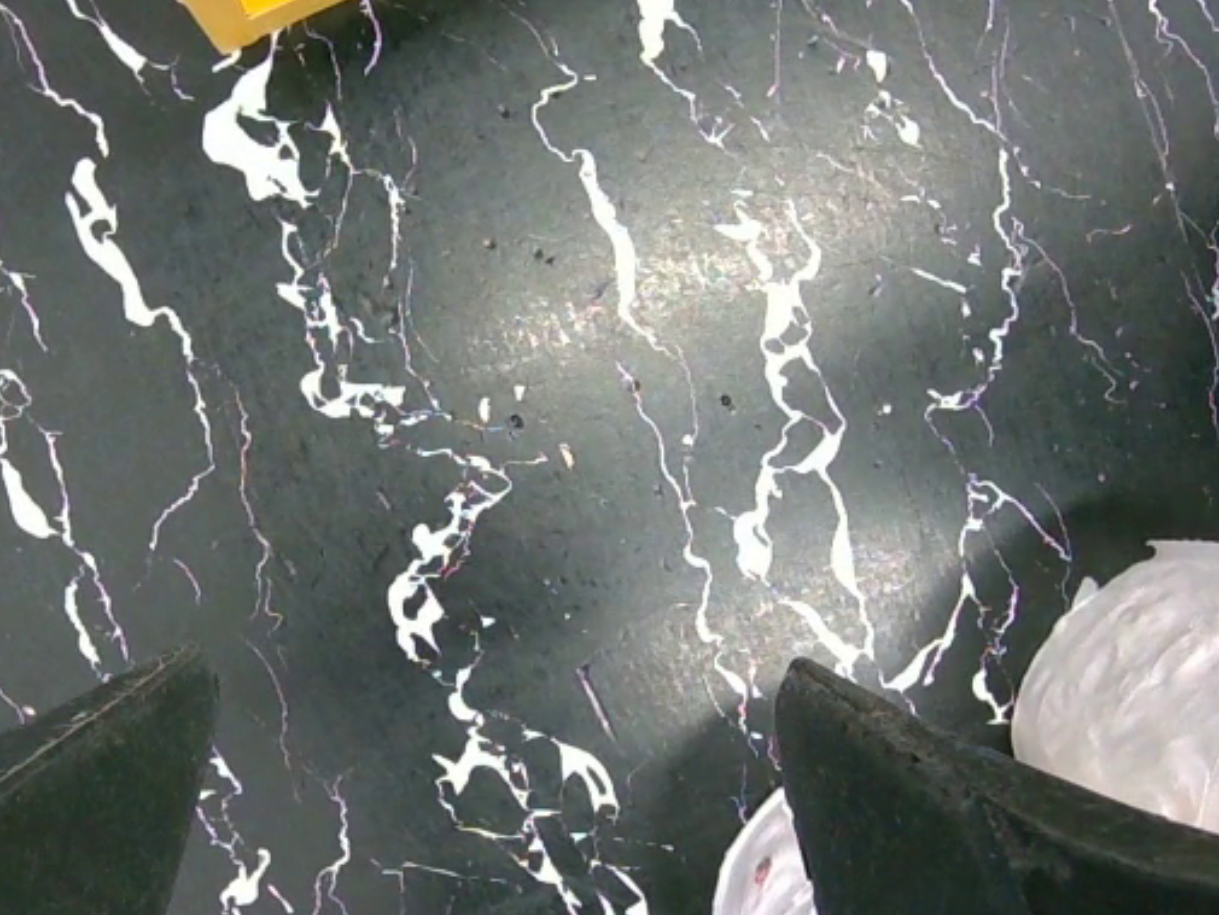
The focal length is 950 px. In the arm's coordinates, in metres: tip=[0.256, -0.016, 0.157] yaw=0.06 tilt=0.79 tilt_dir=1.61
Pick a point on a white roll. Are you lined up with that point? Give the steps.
White roll: at (1171, 694)
Going straight down, the gripper lands at: (489, 577)
Gap right in the image ≈ 0.171 m
Gap up in the image ≈ -0.022 m
Image right, in the arm's axes = (cos(yaw), sin(yaw)) = (cos(0.06), sin(0.06)) = (0.998, 0.060)
Image up, in the arm's axes = (-sin(yaw), cos(yaw)) = (-0.060, 0.998)
Move = gap right * image right + gap up * image up = 0.171 * (0.998, 0.060) + (-0.022) * (-0.060, 0.998) = (0.172, -0.012) m
New position = tip + move = (0.256, -0.016) + (0.172, -0.012) = (0.428, -0.028) m
Length of the move = sqrt(0.172^2 + (-0.012)^2) = 0.172 m
Lined up (within 0.02 m)? 0.172 >= 0.02, so no
